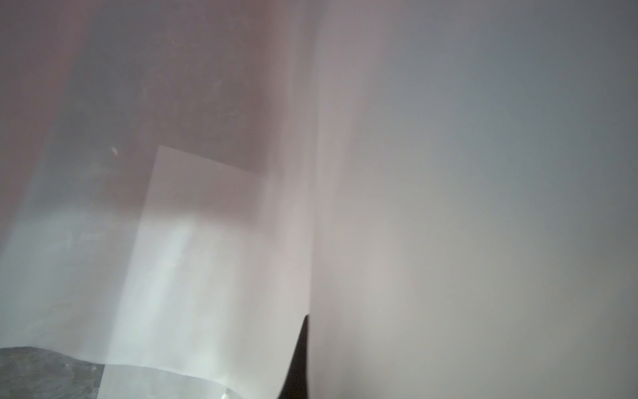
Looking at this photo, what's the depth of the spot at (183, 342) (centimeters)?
15.6cm
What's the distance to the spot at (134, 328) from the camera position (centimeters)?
14.8cm
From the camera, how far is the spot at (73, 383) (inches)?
5.6in
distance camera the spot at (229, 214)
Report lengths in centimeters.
15.7cm
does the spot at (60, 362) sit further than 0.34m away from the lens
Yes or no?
no
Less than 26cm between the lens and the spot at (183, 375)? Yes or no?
yes
